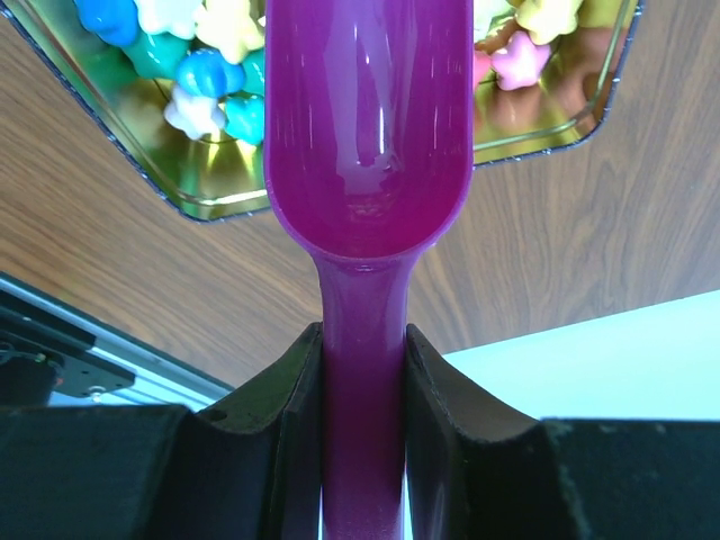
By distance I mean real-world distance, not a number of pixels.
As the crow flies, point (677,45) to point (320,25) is 0.188 metres.
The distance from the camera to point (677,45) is 0.201 metres.
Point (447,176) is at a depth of 0.107 metres.
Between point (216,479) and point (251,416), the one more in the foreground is point (216,479).
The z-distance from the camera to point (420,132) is 0.108 metres.
